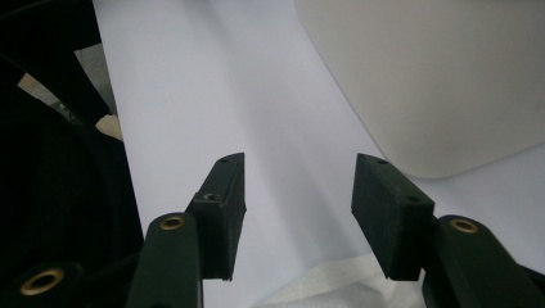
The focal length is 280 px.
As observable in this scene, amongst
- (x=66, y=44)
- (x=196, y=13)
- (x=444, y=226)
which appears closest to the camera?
(x=444, y=226)

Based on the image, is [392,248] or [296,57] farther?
[296,57]

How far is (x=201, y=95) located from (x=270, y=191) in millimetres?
135

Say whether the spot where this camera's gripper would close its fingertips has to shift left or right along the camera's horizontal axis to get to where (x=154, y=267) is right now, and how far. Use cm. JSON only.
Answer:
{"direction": "left", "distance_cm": 3.2}

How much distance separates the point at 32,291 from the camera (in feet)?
0.171

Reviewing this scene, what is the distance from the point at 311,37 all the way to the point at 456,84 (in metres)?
0.147

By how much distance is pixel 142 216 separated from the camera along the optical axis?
235 millimetres

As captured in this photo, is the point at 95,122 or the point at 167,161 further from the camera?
the point at 95,122

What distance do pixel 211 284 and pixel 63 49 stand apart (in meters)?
0.468

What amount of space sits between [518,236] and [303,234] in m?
0.135

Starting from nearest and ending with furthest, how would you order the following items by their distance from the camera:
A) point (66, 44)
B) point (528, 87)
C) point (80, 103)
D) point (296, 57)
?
point (528, 87) < point (296, 57) < point (66, 44) < point (80, 103)

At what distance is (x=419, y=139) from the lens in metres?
0.219

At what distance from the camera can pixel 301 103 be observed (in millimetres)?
259

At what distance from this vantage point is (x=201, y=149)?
257mm

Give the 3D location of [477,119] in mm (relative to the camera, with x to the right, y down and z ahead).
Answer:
(160, -26, 217)

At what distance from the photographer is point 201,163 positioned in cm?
24.9

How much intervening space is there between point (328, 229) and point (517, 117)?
16.8cm

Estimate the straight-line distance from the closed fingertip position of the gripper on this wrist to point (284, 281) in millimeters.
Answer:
111

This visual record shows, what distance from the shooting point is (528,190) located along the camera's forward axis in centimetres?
18.5

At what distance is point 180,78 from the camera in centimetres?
30.9

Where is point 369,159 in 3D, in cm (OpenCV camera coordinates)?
(3.3, 0.2, 9.4)

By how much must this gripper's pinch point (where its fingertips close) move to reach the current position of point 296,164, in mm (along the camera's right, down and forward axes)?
(11, 3, 118)

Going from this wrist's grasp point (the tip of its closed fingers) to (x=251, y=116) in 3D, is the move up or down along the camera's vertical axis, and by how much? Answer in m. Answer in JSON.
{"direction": "up", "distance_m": 0.042}

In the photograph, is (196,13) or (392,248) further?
(196,13)

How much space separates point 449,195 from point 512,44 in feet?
0.519

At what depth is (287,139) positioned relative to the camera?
0.243 metres

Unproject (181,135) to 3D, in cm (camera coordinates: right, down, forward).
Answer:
(-8.7, -1.8, 27.0)
